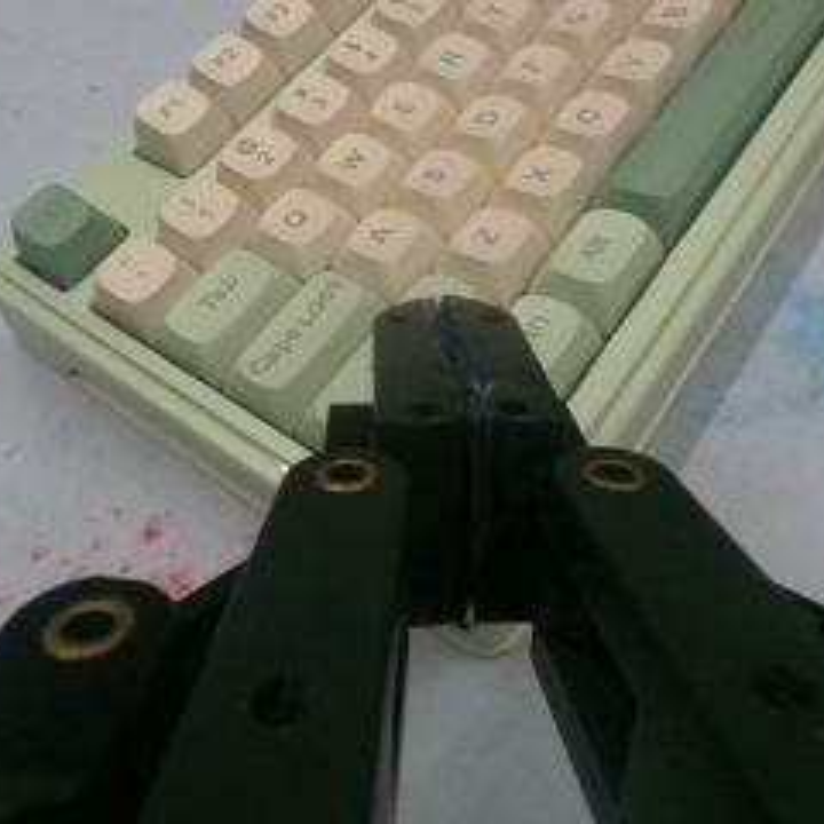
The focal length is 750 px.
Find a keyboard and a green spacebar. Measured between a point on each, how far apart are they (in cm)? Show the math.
Keyboard: at (537, 156), depth ≈ 15.1 cm
Green spacebar: at (667, 173), depth ≈ 14.4 cm
Difference across the image ≈ 2.5 cm
Depth difference = 15.1 - 14.4 = 0.7 cm
Total distance = sqrt(difference across the image^2 + depth difference^2) = sqrt(2.5^2 + 0.7^2) = 2.6 cm
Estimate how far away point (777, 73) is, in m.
0.16
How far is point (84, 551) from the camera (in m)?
0.16
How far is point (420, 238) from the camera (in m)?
0.14
